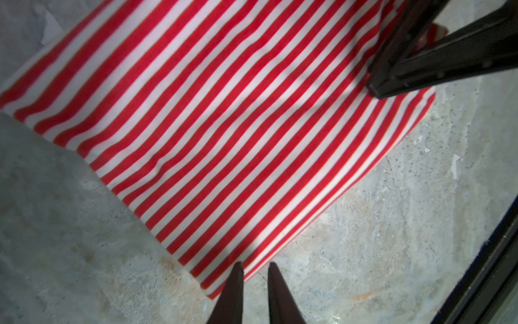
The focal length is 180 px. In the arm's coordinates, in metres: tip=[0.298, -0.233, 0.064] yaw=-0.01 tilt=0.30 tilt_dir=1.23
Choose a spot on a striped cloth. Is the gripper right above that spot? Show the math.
Striped cloth: at (211, 103)
Where the gripper would land: (252, 231)
Error right in the picture ~ -0.025 m
Error up in the picture ~ 0.081 m
Picture right, in the arm's axes = (cos(yaw), sin(yaw)) = (cos(-0.01), sin(-0.01)) = (1.000, -0.010)
Picture up, in the arm's axes = (-sin(yaw), cos(yaw)) = (0.010, 1.000)
Move = error right * picture right + error up * picture up = -0.025 * (1.000, -0.010) + 0.081 * (0.010, 1.000) = (-0.024, 0.081) m
Target = tip + move = (0.298, -0.233) + (-0.024, 0.081) = (0.274, -0.152) m
Length of the move = sqrt((-0.024)**2 + 0.081**2) = 0.084 m
Lined up (within 0.02 m)? 0.084 >= 0.02, so no
